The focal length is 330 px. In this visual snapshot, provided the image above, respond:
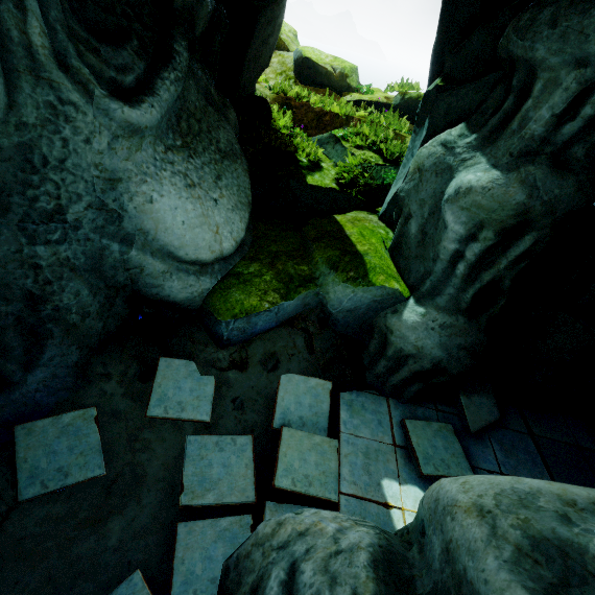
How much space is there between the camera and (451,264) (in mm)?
4573

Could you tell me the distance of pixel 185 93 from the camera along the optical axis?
13.8 feet

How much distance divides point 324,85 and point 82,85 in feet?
32.0

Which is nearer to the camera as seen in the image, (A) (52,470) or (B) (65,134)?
(B) (65,134)

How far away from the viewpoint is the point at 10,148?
279 centimetres

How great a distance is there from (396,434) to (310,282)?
2468mm

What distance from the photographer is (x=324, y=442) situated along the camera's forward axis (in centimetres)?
432

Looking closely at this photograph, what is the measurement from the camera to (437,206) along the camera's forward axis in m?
4.59

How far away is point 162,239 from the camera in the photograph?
3757 mm

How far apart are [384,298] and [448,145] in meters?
2.16

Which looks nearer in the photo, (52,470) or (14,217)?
(14,217)

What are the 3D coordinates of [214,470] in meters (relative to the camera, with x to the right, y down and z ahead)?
(-0.98, 2.05, 3.84)

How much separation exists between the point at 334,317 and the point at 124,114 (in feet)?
11.2

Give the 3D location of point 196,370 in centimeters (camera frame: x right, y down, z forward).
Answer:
(-137, 99, 445)

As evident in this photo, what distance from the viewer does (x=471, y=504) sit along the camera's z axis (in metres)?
1.32

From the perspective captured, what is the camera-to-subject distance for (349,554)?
1.38 metres

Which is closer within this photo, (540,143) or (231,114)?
(540,143)

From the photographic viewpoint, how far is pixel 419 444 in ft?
14.9

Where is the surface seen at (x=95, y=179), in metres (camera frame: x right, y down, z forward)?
(-2.00, -1.17, 3.30)

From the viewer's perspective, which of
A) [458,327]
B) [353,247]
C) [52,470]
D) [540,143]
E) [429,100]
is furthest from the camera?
[429,100]

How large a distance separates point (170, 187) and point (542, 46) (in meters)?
3.93

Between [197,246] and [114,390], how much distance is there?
2.10 metres

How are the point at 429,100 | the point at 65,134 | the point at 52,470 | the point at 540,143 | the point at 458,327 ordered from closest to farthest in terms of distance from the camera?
the point at 65,134, the point at 52,470, the point at 540,143, the point at 458,327, the point at 429,100
